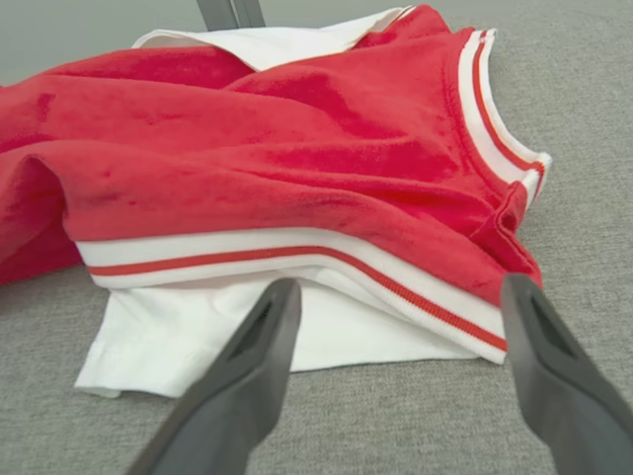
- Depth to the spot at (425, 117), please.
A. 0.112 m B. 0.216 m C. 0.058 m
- B. 0.216 m
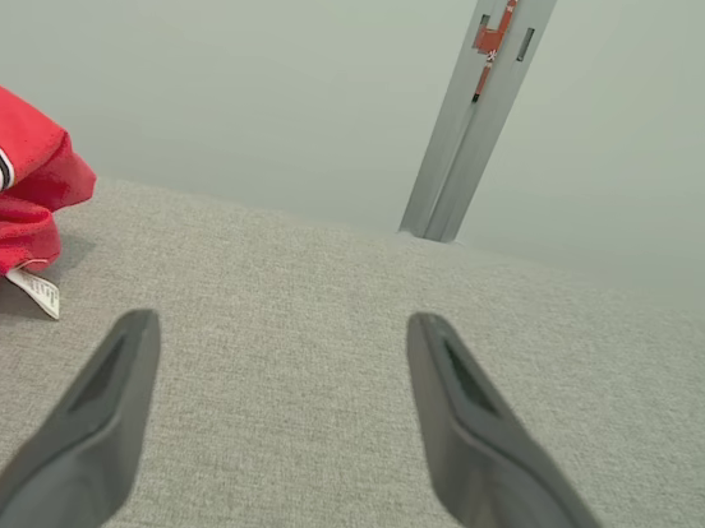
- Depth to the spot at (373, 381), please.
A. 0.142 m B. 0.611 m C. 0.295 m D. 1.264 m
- C. 0.295 m
